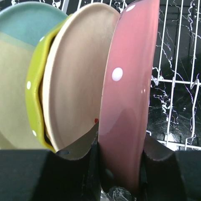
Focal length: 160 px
Of the two candidates, the yellow-green plate at (34, 101) and the cream-blue plate at (11, 55), the one nearest the TCP is the yellow-green plate.
Measured from the fingertips, the pink plate at (128, 83) is 8 centimetres away.
